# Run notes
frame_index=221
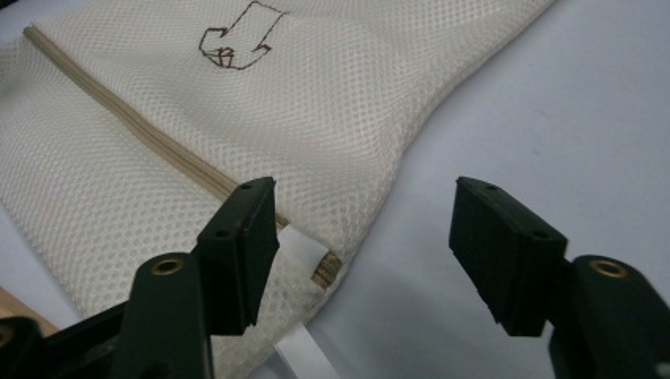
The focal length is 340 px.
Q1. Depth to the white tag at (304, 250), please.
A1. 0.111 m

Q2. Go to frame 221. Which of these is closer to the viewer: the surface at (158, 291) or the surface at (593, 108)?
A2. the surface at (158, 291)

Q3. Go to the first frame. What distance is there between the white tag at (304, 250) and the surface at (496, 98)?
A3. 0.128 m

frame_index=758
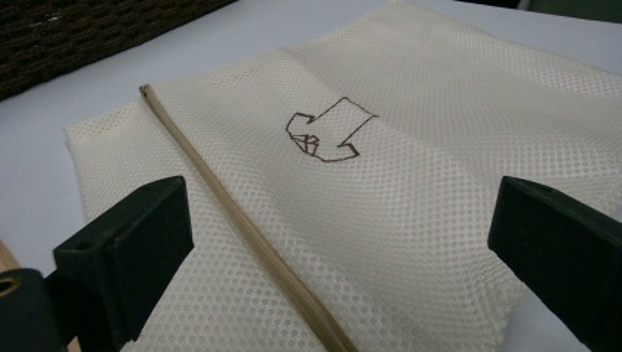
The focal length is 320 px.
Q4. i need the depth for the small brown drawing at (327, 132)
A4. 0.223 m

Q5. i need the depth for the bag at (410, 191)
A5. 0.177 m

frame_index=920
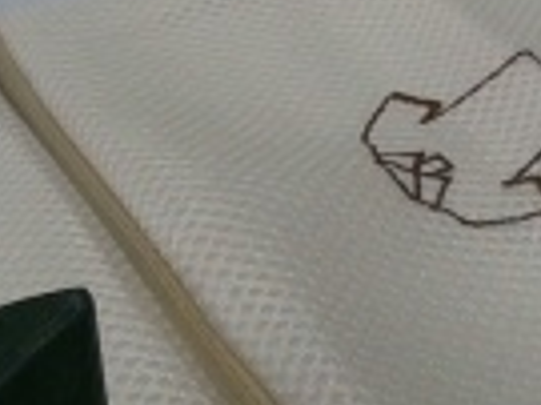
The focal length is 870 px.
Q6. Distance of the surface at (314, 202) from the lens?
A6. 0.207 m

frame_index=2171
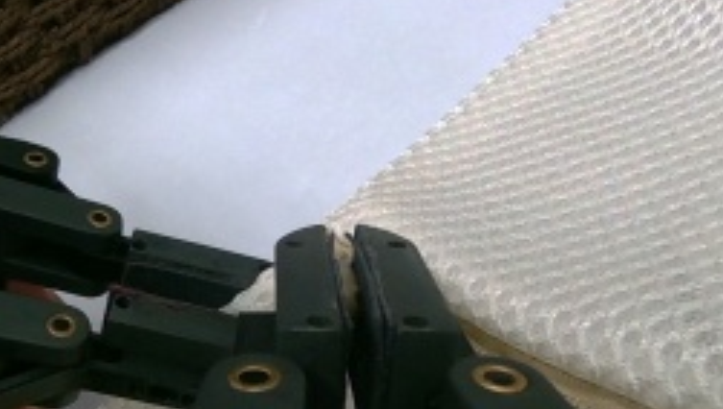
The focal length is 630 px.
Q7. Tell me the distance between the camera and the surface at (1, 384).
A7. 0.095 m

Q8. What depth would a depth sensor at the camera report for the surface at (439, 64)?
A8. 0.223 m

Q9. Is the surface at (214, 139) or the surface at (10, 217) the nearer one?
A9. the surface at (10, 217)

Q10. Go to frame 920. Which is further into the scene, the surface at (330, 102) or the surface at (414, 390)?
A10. the surface at (330, 102)

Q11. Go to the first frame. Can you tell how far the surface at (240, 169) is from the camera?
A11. 0.146 m

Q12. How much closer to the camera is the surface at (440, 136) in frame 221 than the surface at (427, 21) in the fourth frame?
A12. 0.079 m

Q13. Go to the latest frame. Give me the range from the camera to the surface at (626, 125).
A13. 0.181 m

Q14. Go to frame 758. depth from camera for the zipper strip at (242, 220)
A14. 0.169 m

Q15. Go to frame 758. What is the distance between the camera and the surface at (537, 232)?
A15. 0.072 m

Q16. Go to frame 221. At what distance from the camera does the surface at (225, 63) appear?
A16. 0.209 m

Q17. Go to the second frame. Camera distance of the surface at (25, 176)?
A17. 0.226 m

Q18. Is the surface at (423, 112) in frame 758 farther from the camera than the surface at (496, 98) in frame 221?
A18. yes

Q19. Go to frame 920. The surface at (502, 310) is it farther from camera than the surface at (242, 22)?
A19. no

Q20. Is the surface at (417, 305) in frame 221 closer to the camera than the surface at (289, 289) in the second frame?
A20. yes

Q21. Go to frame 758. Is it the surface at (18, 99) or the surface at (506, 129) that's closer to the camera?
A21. the surface at (506, 129)

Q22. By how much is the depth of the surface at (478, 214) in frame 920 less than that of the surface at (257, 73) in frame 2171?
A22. 0.047 m

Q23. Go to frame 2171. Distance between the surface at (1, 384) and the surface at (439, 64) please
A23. 0.172 m

